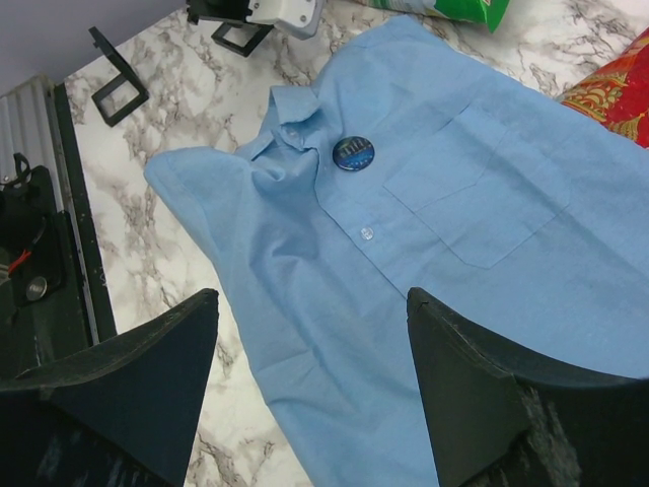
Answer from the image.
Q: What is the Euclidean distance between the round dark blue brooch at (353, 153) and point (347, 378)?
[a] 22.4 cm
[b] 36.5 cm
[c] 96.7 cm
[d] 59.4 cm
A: [a] 22.4 cm
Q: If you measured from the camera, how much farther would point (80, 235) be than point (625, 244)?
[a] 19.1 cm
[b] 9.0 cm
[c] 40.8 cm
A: [a] 19.1 cm
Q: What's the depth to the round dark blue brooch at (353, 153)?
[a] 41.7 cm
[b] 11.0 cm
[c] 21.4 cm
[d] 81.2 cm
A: [a] 41.7 cm
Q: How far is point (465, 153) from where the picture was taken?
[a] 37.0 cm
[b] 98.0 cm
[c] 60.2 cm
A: [a] 37.0 cm
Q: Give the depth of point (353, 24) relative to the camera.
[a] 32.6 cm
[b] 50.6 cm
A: [b] 50.6 cm
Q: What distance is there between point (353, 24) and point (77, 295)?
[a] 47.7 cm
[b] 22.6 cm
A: [a] 47.7 cm
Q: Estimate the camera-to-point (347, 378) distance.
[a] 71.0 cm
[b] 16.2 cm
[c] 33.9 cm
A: [c] 33.9 cm
